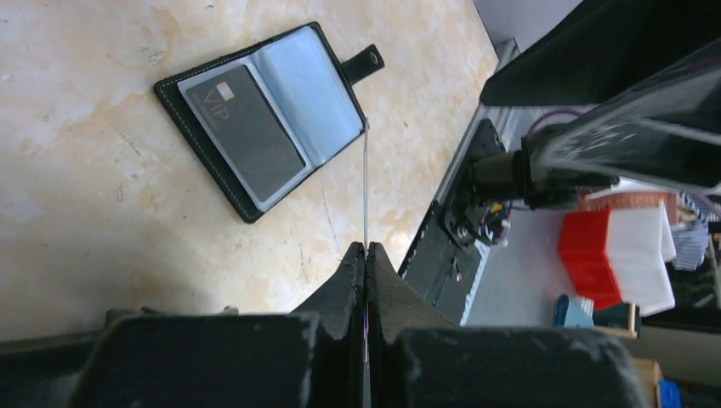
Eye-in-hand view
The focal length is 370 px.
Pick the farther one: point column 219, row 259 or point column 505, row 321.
point column 505, row 321
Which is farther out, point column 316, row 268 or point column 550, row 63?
point column 316, row 268
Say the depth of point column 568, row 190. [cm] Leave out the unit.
37.1
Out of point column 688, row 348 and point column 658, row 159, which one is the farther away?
point column 688, row 348
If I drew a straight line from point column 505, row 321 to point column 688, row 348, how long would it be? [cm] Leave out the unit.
442.9
